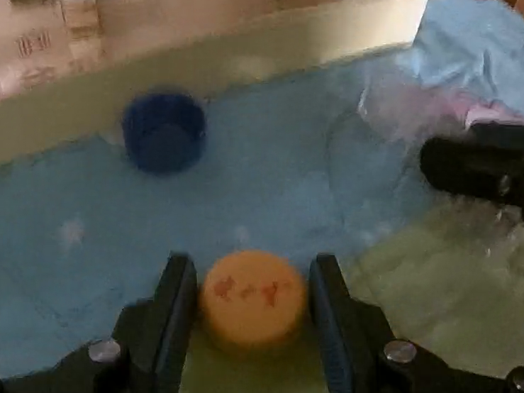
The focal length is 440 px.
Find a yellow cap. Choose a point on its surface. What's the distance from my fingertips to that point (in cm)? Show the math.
Where the fingertips would meet: at (256, 269), depth: about 13.1 cm
Yellow cap: at (254, 296), depth: about 10.8 cm
Forward = object depth - fingertip depth = 10.8 - 13.1 = -2.3 cm
Right of the fingertips: about 0.0 cm
Down from the fingertips: about 0.1 cm
Distance = sqrt(forward^2 + right^2 + down^2) = sqrt((-2.3)^2 + 0.0^2 + 0.1^2) = 2.3 cm
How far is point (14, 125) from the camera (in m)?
0.136
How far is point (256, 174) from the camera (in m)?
0.151
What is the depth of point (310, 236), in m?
0.136
